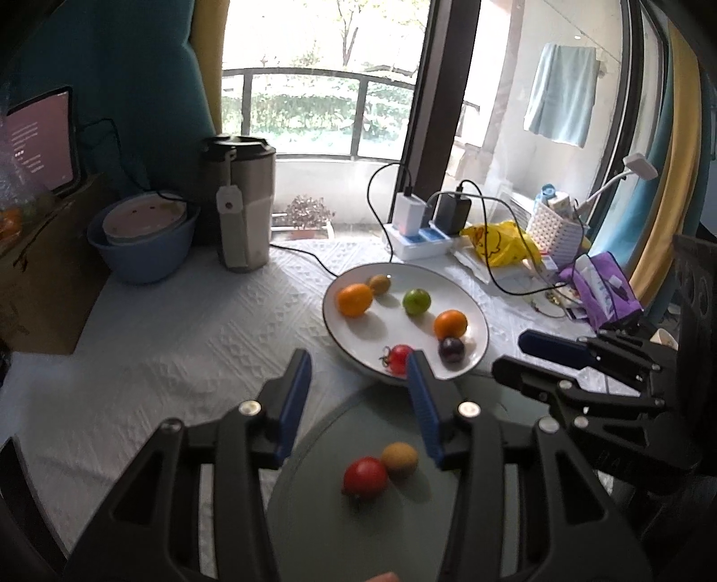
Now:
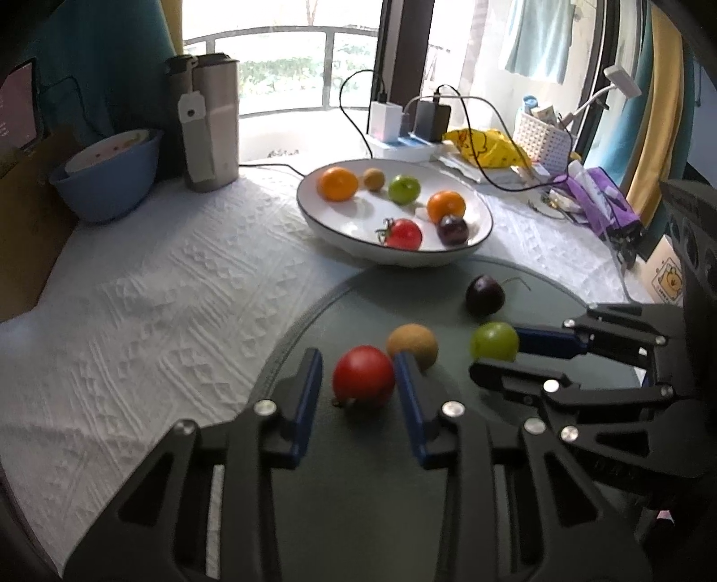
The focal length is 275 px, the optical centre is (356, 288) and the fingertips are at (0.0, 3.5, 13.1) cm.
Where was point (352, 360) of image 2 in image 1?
[358, 467]
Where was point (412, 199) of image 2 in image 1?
[422, 312]
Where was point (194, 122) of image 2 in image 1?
[231, 215]
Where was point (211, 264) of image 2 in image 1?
[245, 360]
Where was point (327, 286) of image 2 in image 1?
[342, 396]
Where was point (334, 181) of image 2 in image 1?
[351, 299]
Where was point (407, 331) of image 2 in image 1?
[396, 450]
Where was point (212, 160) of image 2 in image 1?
[247, 252]
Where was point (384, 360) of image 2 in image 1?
[381, 469]
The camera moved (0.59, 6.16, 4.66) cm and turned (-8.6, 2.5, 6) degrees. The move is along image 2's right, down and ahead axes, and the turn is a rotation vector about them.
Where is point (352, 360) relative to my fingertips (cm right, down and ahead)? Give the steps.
Match in image 1: (358, 467)
Lens distortion: too large to triangulate
Depth by eye ≈ 12.0 cm
Right of the camera = (x - centre x) · depth / focal length = (352 - 356) · 12.0 / 275 = -0.2 cm
Down from the camera = (y - centre y) · depth / focal length = (360 - 288) · 12.0 / 275 = 3.1 cm
From the fingertips = (right, down, depth) - fingertips = (-0.2, 3.1, 12.0) - (0.0, 3.5, 13.1) = (-0.2, -0.4, -1.1) cm
Would the fingertips close on that exact spot? yes
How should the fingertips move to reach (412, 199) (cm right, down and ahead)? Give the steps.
Match in image 1: (422, 312)
Lens distortion: too large to triangulate
Depth by eye ≈ 25.6 cm
Right of the camera ≈ 5.5 cm
Down from the camera ≈ -8.7 cm
From the fingertips = (right, down, depth) - fingertips = (5.5, -8.7, 25.6) - (0.0, 3.5, 13.1) = (5.5, -12.2, 12.5) cm
Would the fingertips close on that exact spot? no
